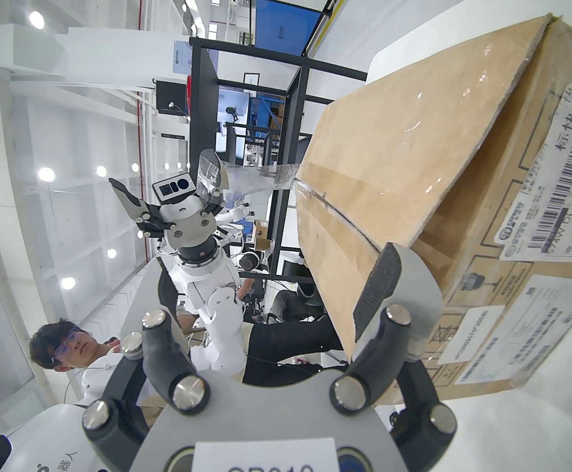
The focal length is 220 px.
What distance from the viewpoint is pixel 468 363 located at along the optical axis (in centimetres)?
14.9

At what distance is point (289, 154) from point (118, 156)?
576.8 cm

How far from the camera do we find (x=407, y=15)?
3.908 feet

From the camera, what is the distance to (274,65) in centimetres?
307.4

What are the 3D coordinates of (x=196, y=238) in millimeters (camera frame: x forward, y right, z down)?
(305, -114, 4)

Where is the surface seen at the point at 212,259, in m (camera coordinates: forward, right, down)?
(0.345, -0.104, 0.038)

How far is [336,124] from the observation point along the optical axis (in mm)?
274

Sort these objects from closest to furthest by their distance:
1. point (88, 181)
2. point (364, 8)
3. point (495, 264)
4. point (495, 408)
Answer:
point (495, 264)
point (495, 408)
point (364, 8)
point (88, 181)

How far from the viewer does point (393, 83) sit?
0.165 m

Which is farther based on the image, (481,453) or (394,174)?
(481,453)

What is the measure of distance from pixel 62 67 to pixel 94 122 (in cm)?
142.8

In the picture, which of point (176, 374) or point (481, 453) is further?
point (481, 453)

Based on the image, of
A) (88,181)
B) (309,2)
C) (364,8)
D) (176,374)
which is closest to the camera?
(176,374)

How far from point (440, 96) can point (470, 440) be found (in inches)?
13.72

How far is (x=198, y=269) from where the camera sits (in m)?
0.342

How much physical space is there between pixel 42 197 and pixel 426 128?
524.6cm

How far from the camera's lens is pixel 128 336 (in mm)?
77

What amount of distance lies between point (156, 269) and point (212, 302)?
311 millimetres

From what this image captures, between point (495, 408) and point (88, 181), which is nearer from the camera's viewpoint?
point (495, 408)

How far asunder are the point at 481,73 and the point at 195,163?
744mm

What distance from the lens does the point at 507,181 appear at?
0.092 m

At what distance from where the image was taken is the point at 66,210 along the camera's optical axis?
387.4 centimetres

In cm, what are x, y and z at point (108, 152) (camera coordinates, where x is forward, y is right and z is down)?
(463.2, -371.8, -184.1)
